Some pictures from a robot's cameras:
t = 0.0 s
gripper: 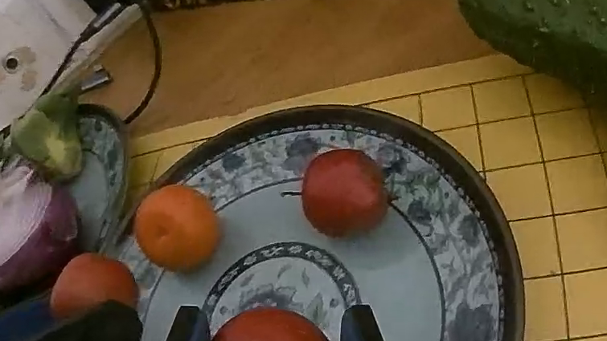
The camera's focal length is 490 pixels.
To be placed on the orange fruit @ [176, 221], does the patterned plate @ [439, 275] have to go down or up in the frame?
up
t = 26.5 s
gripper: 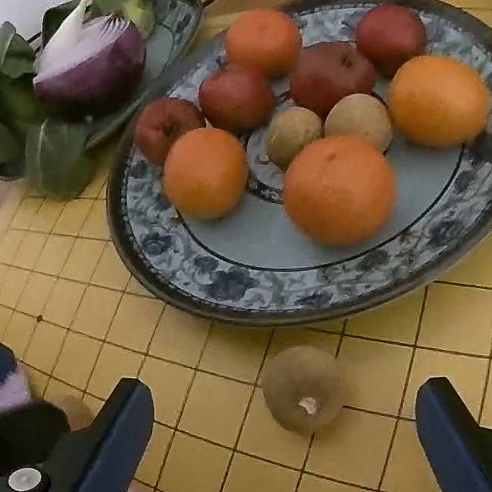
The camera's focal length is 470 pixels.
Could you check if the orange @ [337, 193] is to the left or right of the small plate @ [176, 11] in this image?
right
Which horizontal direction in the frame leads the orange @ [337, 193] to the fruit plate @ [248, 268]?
left
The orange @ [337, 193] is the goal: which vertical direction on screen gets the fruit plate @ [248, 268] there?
up
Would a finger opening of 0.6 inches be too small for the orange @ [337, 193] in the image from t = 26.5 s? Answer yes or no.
yes
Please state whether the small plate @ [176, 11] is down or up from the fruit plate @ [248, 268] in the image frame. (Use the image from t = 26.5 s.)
up
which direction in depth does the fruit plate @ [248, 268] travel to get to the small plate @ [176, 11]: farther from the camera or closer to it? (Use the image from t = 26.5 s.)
farther
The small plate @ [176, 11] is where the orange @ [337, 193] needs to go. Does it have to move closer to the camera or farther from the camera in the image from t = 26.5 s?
farther
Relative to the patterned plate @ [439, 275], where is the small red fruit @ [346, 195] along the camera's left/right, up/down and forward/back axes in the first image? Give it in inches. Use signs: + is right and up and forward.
-1.2, +1.0, +0.2
